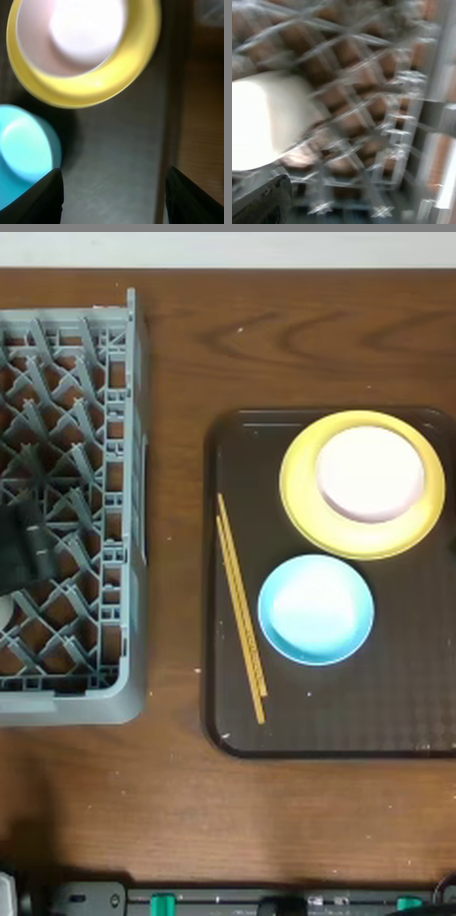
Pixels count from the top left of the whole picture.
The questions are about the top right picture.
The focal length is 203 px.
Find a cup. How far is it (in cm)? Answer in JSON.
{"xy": [246, 124], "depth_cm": 12.5}
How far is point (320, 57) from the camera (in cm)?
22.5
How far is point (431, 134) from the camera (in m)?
0.215
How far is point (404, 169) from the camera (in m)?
0.260
